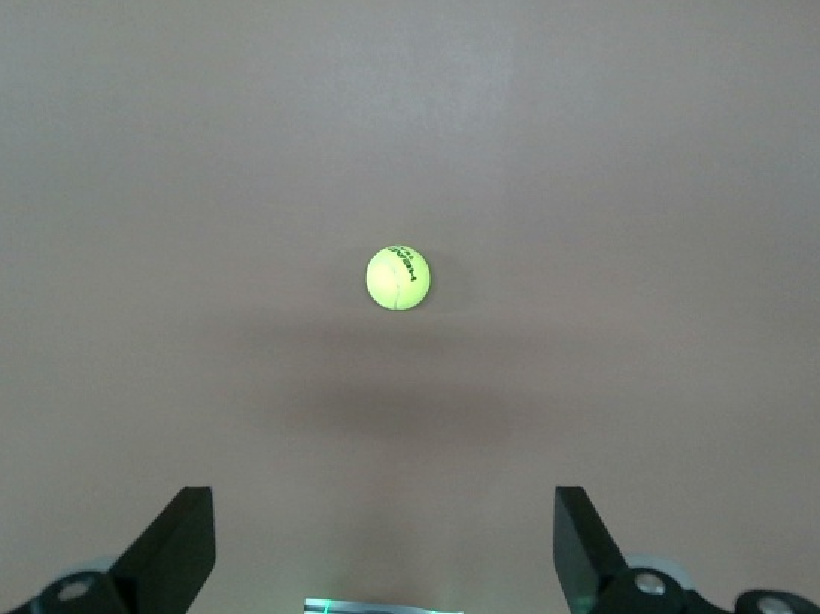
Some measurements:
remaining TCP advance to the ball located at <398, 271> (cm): 41.6
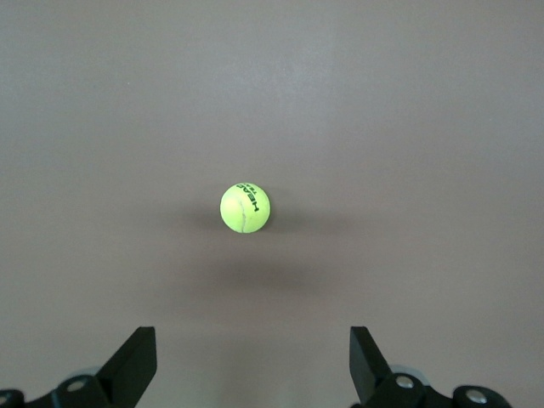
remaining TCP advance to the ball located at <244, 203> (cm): 25.7
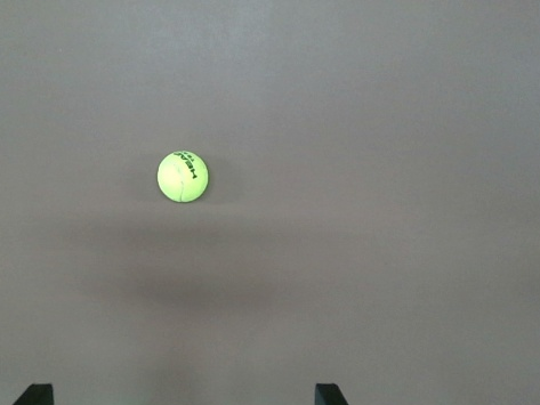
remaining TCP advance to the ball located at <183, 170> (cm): 40.3
